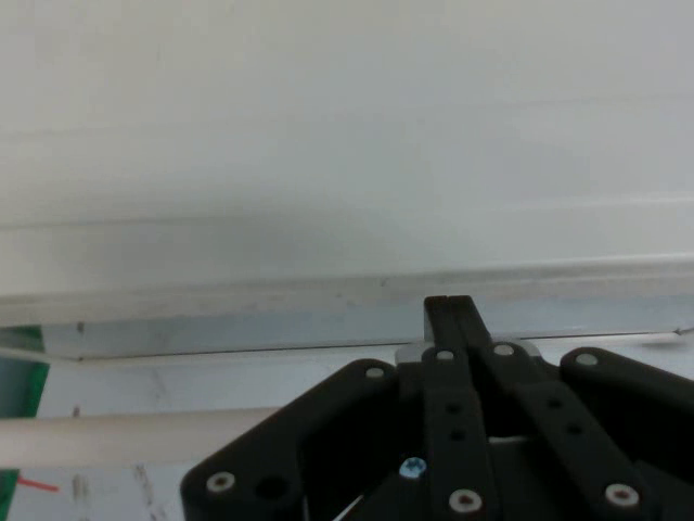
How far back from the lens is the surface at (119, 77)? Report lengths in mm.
Roughly 227 mm from the viewpoint.
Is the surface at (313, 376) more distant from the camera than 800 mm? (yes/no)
no
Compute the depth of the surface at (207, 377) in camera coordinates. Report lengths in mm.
Close to 537 mm.
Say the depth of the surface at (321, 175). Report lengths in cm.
Looks like 22.0 cm.
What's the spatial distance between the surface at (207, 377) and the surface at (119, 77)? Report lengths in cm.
Just about 35.0 cm.
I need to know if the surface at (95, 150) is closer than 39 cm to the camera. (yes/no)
yes
